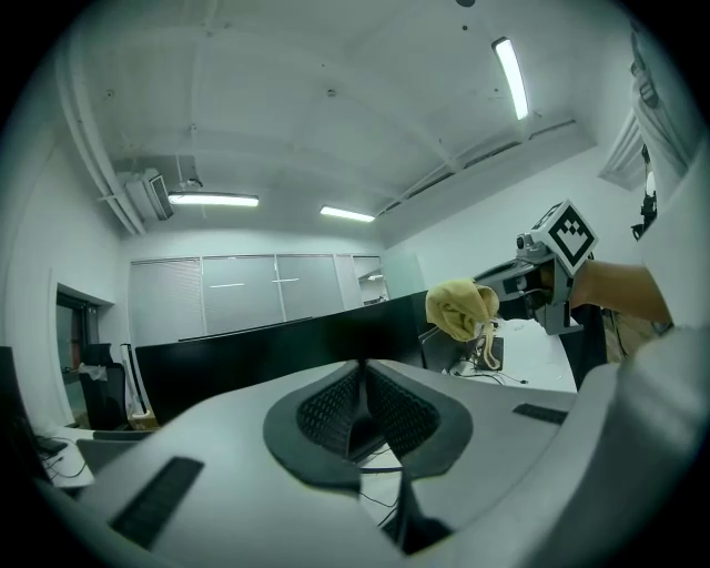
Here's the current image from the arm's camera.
When the surface at <391, 210> and the surface at <435, 245> are compared by distance to the camera, the closer is the surface at <435, 245>.
Checking the surface at <484, 223> against the surface at <443, 225>, the farther from the camera turns out to be the surface at <443, 225>.
The distance between the lens and the surface at <454, 178> is 3.00 m.
The surface at <256, 217> sits 2.66 m from the camera.
The surface at <391, 210> lies at a distance from the surface at <454, 178> of about 1.78 m.
The image puts the surface at <489, 152> at a depth of 2.33 m.
